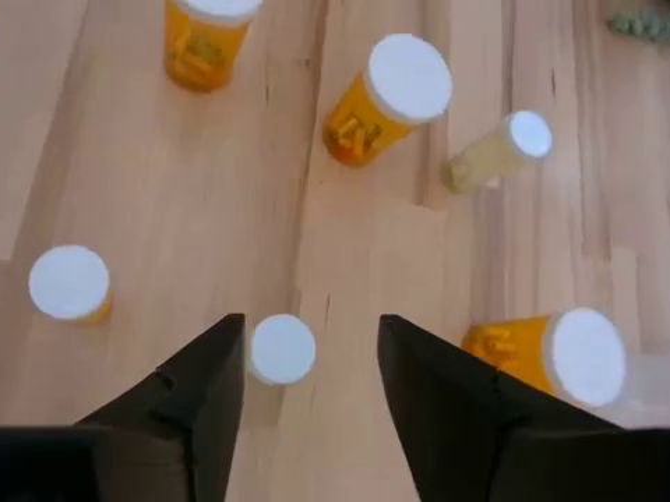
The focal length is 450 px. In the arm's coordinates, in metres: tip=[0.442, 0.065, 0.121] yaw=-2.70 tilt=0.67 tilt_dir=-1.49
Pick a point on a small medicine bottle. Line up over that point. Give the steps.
Small medicine bottle: pixel (284, 347)
Going straight down, the gripper lands at: (255, 348)
Offset right in the picture ≈ 0.011 m
Offset up in the picture ≈ 0.000 m
Picture right, in the arm's axes = (cos(yaw), sin(yaw)) = (cos(-2.70), sin(-2.70)) = (-0.904, -0.427)
Picture up, in the arm's axes = (-sin(yaw), cos(yaw)) = (0.427, -0.904)
Move = offset right × picture right + offset up × picture up = 0.011 × (-0.904, -0.427) + 0.000 × (0.427, -0.904) = (-0.010, -0.005) m
Target = tip + move = (0.442, 0.065) + (-0.010, -0.005) = (0.432, 0.060) m
Length of the move = √((-0.010)² + (-0.005)²) = 0.011 m
Lined up to begin with (within 0.02 m)? 0.011 < 0.02, so yes
